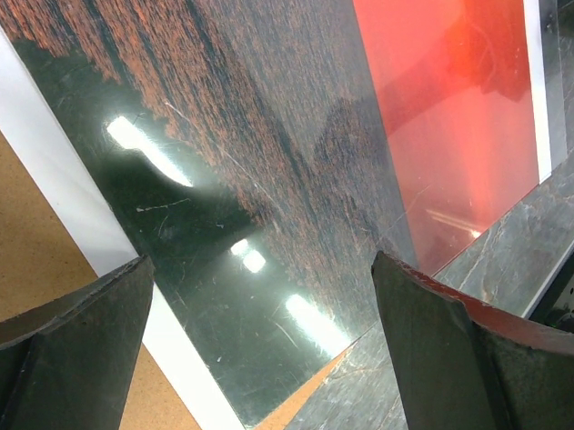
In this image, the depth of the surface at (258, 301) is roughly 0.182 m.
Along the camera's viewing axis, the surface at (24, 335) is 0.075 m out.
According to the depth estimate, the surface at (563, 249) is 0.359 m from the camera.
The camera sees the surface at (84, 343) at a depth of 0.092 m.
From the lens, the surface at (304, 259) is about 0.192 m away.
